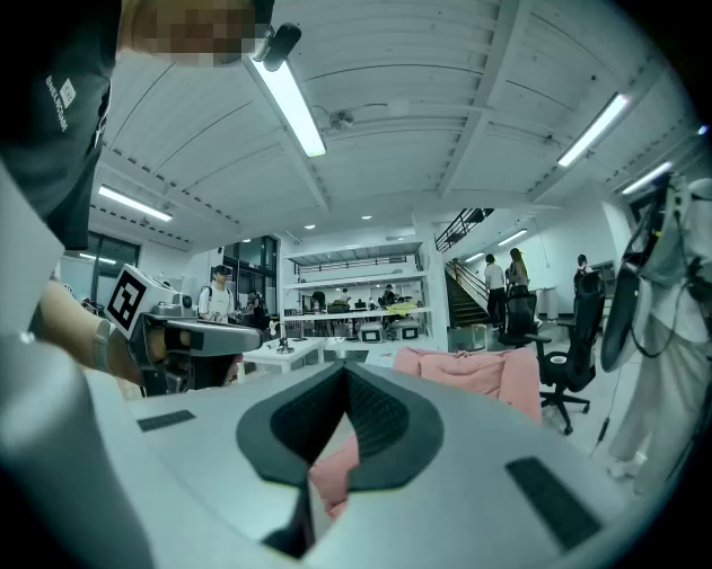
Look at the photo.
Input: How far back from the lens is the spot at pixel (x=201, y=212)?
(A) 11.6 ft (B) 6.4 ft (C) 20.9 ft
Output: (B) 6.4 ft
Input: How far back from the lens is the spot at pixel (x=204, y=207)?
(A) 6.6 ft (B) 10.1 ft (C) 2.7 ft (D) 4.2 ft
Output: (A) 6.6 ft
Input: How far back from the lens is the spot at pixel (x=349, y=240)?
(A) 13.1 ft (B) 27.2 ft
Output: (A) 13.1 ft
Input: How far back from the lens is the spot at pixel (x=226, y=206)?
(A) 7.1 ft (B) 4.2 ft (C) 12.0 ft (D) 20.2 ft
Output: (A) 7.1 ft
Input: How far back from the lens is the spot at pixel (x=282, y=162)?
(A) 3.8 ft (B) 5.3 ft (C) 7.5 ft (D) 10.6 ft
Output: (B) 5.3 ft
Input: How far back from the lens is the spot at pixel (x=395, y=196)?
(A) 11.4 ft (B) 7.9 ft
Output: (B) 7.9 ft
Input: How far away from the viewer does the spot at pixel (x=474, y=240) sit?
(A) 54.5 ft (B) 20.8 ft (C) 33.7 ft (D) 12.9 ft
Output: (D) 12.9 ft
